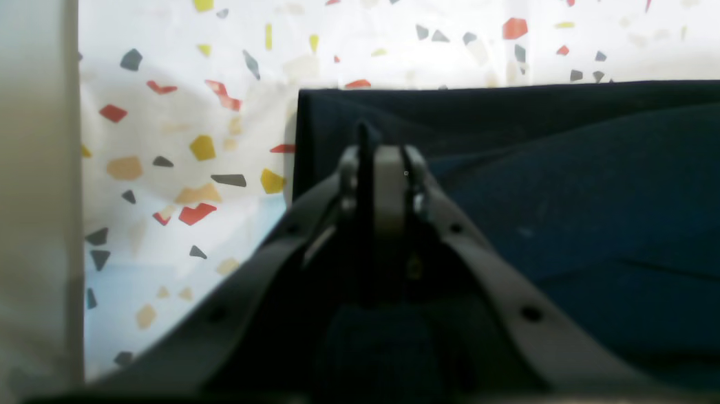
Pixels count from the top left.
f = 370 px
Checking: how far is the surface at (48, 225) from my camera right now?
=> 188 millimeters.
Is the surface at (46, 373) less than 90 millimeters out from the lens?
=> no
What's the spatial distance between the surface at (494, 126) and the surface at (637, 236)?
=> Roughly 96 millimeters in a straight line.
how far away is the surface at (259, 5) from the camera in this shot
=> Somewhere near 189 millimeters.
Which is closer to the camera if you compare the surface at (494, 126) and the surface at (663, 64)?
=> The surface at (494, 126) sits closer.
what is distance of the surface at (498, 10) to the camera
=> Around 202 millimeters.
